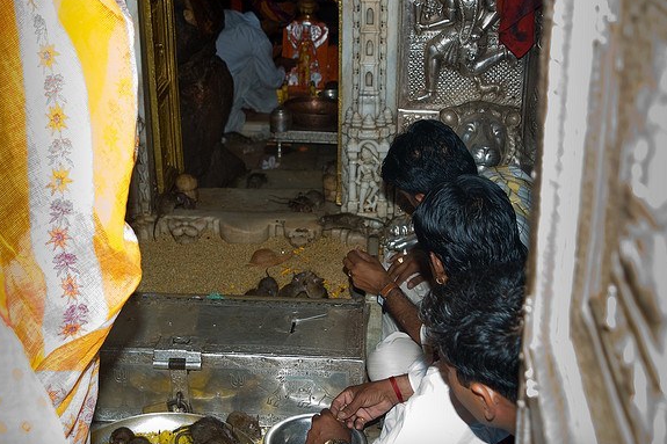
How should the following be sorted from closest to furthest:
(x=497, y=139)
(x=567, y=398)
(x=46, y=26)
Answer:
(x=567, y=398)
(x=46, y=26)
(x=497, y=139)

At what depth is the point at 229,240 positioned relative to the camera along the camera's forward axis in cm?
615

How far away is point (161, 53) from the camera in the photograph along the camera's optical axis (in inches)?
260

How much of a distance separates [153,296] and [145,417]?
82cm

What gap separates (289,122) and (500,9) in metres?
3.29

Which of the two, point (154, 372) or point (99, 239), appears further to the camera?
point (154, 372)

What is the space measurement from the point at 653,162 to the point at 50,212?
1.16 m

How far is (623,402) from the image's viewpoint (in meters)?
0.70

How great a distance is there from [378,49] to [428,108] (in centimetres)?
55

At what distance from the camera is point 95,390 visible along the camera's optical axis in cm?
174

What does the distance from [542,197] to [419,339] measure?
9.76ft

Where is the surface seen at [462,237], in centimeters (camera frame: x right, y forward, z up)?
(47, 310, -6)

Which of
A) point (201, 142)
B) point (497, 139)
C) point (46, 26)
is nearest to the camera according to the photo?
point (46, 26)

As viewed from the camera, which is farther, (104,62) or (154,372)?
(154,372)

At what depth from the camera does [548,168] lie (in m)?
0.86

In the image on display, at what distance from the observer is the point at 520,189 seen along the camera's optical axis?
405 centimetres

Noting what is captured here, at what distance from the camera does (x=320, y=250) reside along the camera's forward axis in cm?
596

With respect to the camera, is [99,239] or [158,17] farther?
[158,17]

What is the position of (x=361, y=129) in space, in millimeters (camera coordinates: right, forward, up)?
(195, 5951, 650)

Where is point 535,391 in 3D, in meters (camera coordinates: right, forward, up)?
(0.21, 0.90, -0.18)

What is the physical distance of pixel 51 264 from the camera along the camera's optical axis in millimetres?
1534

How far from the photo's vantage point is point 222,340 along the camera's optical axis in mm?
3797

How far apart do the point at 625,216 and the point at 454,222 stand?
7.93ft
